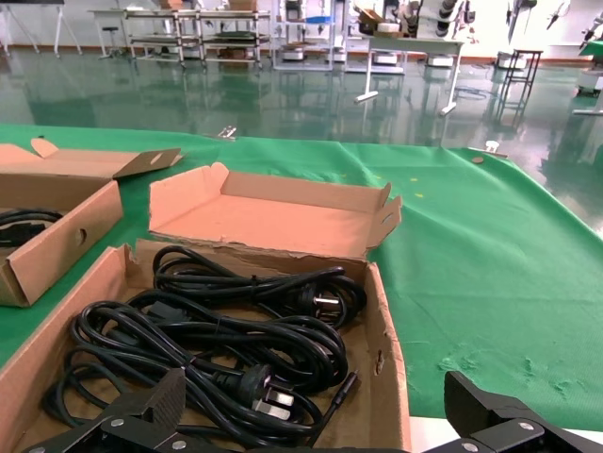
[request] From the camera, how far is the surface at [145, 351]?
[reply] 266 mm
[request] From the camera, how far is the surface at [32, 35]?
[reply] 4834 mm
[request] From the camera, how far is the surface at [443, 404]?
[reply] 261 mm
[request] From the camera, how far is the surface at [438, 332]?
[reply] 319 mm
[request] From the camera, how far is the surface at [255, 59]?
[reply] 4459 mm
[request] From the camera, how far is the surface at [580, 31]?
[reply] 3861 mm
